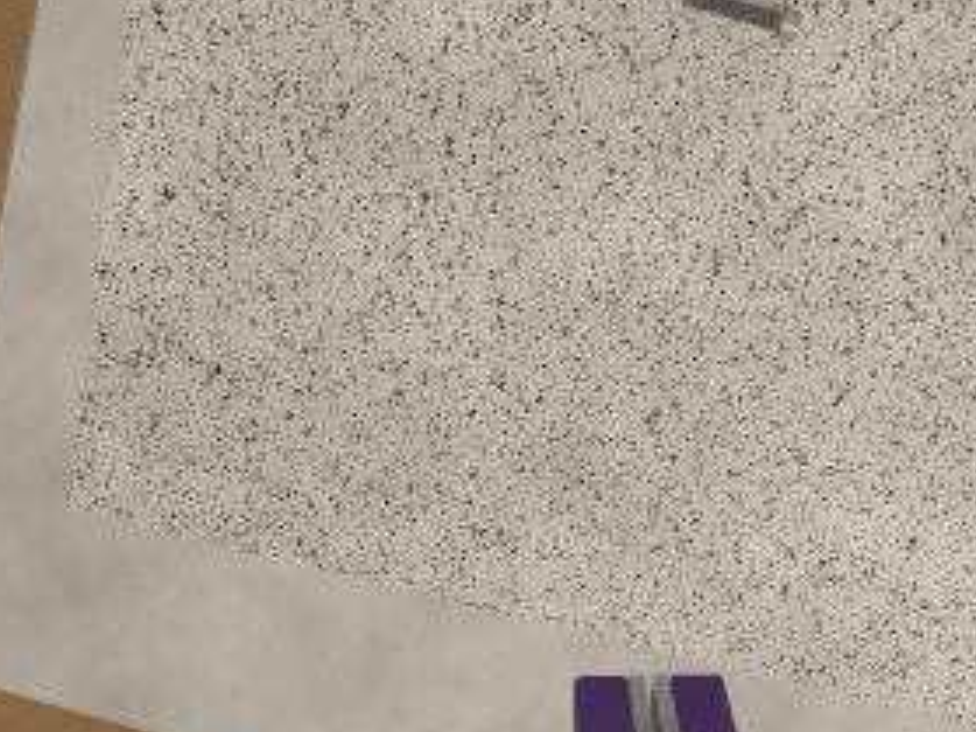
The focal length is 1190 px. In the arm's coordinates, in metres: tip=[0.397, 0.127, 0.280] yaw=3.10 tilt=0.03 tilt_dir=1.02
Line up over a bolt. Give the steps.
Bolt: at (746, 12)
Spot straight below the gripper: (581, 191)
Gap right in the image ~ 0.051 m
Gap up in the image ~ 0.054 m
Image right, in the arm's axes = (cos(yaw), sin(yaw)) = (cos(3.10), sin(3.10)) = (-0.999, 0.042)
Image up, in the arm's axes = (-sin(yaw), cos(yaw)) = (-0.042, -0.999)
Move = gap right * image right + gap up * image up = 0.051 * (-0.999, 0.042) + 0.054 * (-0.042, -0.999) = (-0.053, -0.052) m
New position = tip + move = (0.397, 0.127) + (-0.053, -0.052) = (0.344, 0.075) m
Length of the move = sqrt((-0.053)**2 + (-0.052)**2) = 0.074 m
Lined up before the move (within 0.02 m)? 0.074 >= 0.02, so no
